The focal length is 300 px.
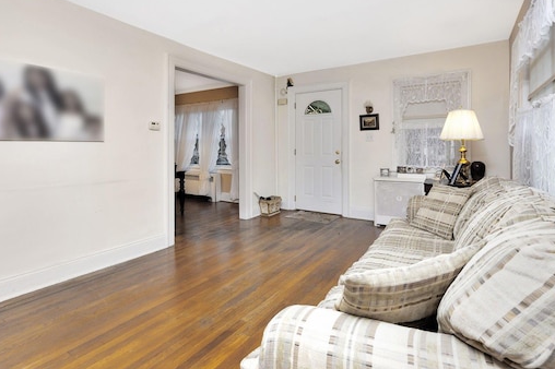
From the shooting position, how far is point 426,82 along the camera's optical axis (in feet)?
13.0

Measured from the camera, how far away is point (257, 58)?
4.18 meters

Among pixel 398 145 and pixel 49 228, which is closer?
pixel 49 228

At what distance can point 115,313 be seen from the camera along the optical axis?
2125 mm

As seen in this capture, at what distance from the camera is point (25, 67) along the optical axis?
7.68ft

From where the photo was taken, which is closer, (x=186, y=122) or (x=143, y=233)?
(x=143, y=233)

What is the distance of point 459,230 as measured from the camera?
1.97m

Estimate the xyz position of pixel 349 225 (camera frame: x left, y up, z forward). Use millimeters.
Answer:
(-1013, -567, 4302)

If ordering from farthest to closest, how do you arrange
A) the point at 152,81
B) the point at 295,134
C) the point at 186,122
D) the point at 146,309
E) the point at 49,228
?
the point at 186,122 > the point at 295,134 > the point at 152,81 > the point at 49,228 > the point at 146,309

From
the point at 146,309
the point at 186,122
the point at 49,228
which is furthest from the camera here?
the point at 186,122

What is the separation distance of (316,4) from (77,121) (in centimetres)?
232

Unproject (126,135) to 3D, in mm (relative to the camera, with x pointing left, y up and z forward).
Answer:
(1495, 489, 3051)

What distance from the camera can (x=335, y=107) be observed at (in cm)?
474

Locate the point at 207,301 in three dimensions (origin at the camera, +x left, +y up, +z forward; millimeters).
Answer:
(501, -835, 2263)

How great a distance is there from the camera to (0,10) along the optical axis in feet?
7.23

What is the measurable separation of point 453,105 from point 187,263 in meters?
3.71

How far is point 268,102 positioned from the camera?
5.11 metres

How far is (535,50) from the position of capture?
215 cm

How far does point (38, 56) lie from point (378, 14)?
116 inches

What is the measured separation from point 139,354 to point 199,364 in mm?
350

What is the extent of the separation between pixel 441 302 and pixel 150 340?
1644 millimetres

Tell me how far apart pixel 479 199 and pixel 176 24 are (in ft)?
10.1

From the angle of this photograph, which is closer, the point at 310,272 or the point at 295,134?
the point at 310,272
